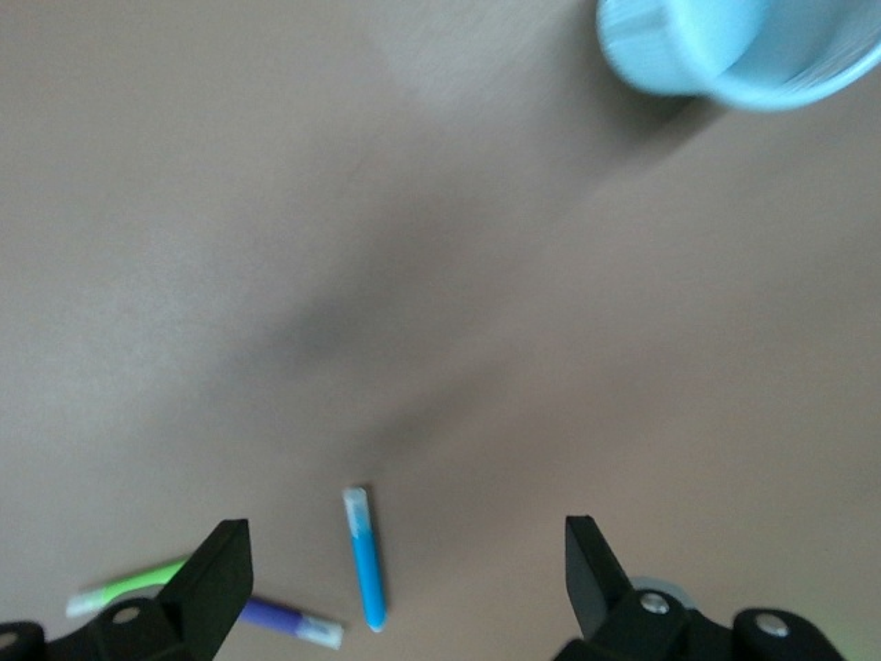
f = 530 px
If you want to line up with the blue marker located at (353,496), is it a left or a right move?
left
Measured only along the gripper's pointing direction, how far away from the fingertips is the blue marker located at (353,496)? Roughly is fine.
21 cm
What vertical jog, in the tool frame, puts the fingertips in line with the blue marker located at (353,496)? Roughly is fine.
8 cm down
